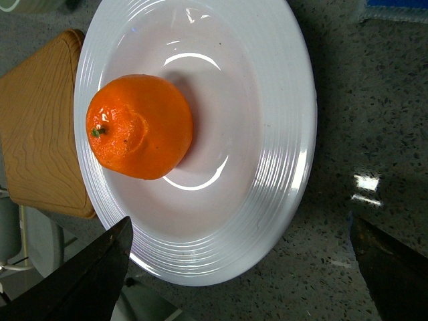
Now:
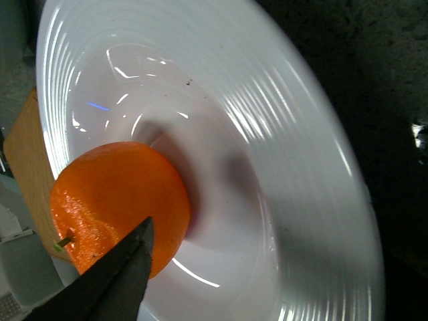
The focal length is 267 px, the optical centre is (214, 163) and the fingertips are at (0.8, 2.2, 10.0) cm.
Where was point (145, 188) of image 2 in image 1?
[171, 108]
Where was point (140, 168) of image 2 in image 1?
[170, 94]
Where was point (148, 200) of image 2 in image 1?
[172, 115]
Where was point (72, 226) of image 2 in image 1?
[111, 119]
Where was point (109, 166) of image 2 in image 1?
[150, 84]
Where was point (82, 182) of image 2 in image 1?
[130, 89]
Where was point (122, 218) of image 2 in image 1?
[154, 118]
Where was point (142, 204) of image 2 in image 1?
[168, 116]
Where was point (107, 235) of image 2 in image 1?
[140, 127]
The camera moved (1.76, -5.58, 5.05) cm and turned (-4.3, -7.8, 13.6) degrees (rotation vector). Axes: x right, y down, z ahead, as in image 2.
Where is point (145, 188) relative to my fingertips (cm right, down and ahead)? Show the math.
Same point in image 1: (171, 108)
Lens distortion: small
Without the rotation = (171, 108) rotated by (4.3, 7.8, -13.6) degrees = (193, 95)
Parallax in y = 95 − 188 = -93 px
Pixels from centre = 95 − 163 = -68 px
Depth = (focal length × move down − pixels from centre × move ahead) ÷ parallax = (267 × (-5.58) − (-68) × 5.05) ÷ (-93) = (-1489.86 − (-343.4)) ÷ (-93) = -1146.46 ÷ (-93) = 12.3 cm
Right of the camera = (x − centre x) × depth ÷ focal length = (145 − 214) × 12.3 ÷ 267 = -3.2 cm
Down from the camera = (y − centre y) × depth ÷ focal length = (188 − 163) × 12.3 ÷ 267 = 1.2 cm
From the fingertips = (right, down, depth) − fingertips = (-3.2, 1.2, 12.3) − (0.8, 2.2, 10.0) = (-4.0, -1.0, 2.3) cm
Between the fingers? no
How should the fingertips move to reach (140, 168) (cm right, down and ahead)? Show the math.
Same point in image 1: (170, 94)
Lens distortion: small
Without the rotation = (170, 94) rotated by (4.3, 7.8, -13.6) degrees = (189, 82)
Parallax in y = 82 − 168 = -86 px
Pixels from centre = 82 − 163 = -81 px
Depth = (focal length × move down − pixels from centre × move ahead) ÷ parallax = (267 × (-5.58) − (-81) × 5.05) ÷ (-86) = (-1489.86 − (-409.05)) ÷ (-86) = -1080.81 ÷ (-86) = 12.6 cm
Right of the camera = (x − centre x) × depth ÷ focal length = (140 − 214) × 12.6 ÷ 267 = -3.5 cm
Down from the camera = (y − centre y) × depth ÷ focal length = (168 − 163) × 12.6 ÷ 267 = 0.2 cm
From the fingertips = (right, down, depth) − fingertips = (-3.5, 0.2, 12.6) − (0.8, 2.2, 10.0) = (-4.3, -2.0, 2.6) cm
Between the fingers? no
